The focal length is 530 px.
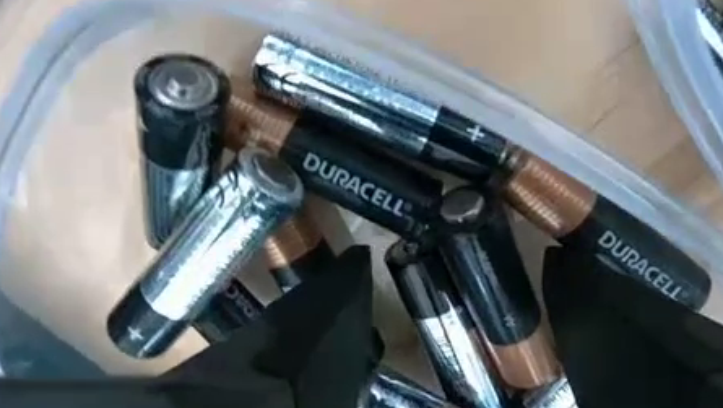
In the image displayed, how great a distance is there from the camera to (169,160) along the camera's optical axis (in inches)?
3.76

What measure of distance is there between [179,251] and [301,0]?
0.053m

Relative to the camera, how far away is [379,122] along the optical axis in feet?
0.316

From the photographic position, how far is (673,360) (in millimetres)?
60

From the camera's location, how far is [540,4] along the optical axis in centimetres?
9.8

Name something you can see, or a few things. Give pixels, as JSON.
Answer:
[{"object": "clear tub", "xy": [15, 163]}]

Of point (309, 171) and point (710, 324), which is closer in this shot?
point (710, 324)

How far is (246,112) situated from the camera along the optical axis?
10.0 cm

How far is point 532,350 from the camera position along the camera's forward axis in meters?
0.096

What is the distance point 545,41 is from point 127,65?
90 mm

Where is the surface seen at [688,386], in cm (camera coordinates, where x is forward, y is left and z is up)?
(5.8, -3.8, -2.1)

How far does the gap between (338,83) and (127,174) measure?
58mm

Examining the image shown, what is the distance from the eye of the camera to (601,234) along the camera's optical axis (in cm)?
9.3

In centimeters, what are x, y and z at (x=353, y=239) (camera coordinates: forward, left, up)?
(11.1, 0.1, -0.7)

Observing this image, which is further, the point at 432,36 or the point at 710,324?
the point at 432,36

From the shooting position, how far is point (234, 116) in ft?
0.327

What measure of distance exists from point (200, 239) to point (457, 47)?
60mm
